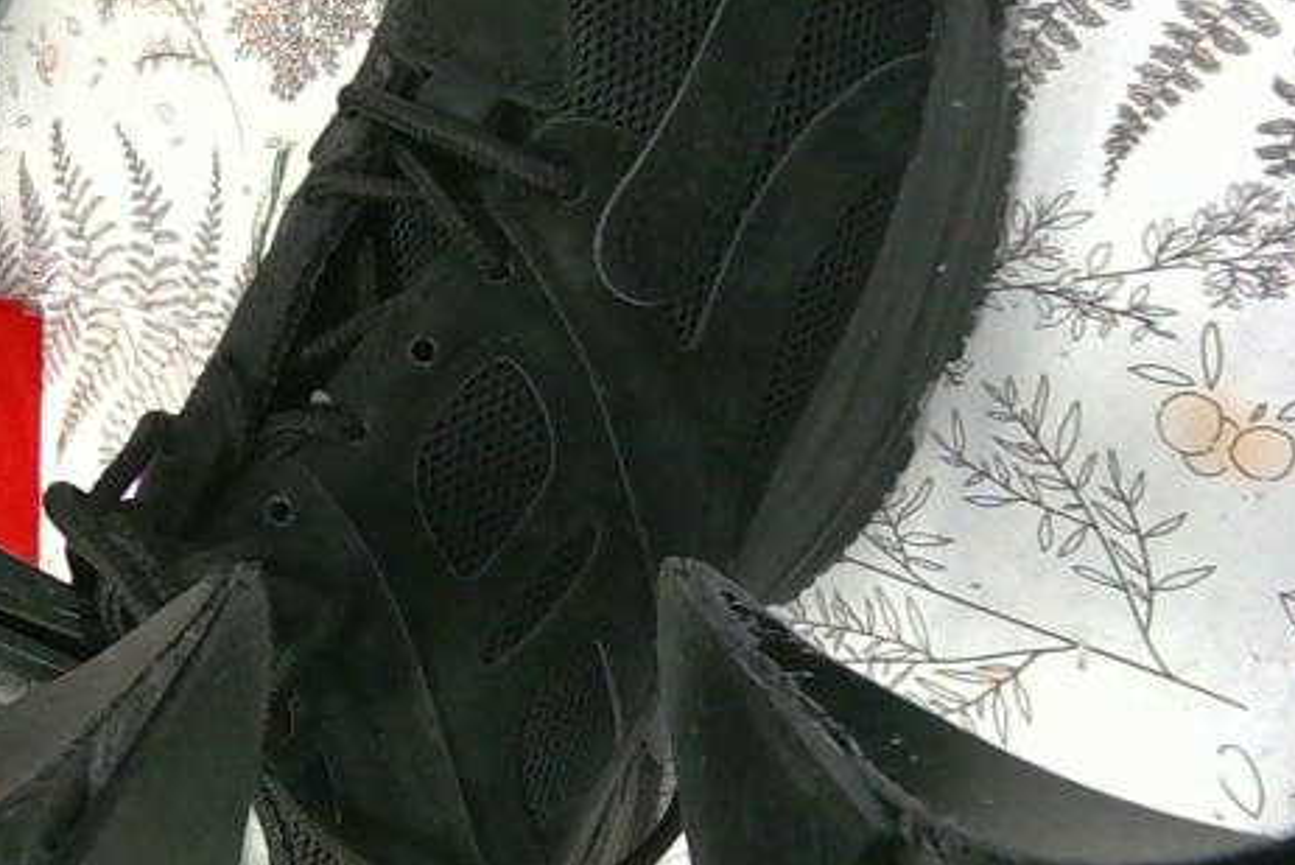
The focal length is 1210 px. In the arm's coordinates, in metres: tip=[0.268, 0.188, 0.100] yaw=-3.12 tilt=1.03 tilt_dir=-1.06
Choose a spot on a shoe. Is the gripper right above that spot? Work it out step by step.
Shoe: at (608, 309)
Going straight down, the gripper lands at: (604, 556)
Gap right in the image ≈ 0.004 m
Gap up in the image ≈ 0.036 m
Image right, in the arm's axes = (cos(yaw), sin(yaw)) = (cos(-3.12), sin(-3.12)) = (-1.000, -0.022)
Image up, in the arm's axes = (-sin(yaw), cos(yaw)) = (0.022, -1.000)
Move = gap right × image right + gap up × image up = 0.004 × (-1.000, -0.022) + 0.036 × (0.022, -1.000) = (-0.003, -0.036) m
New position = tip + move = (0.268, 0.188) + (-0.003, -0.036) = (0.265, 0.152) m
Distance to move = √((-0.003)² + (-0.036)²) = 0.036 m
Lined up (within 0.02 m)? 0.036 ≥ 0.02, so no
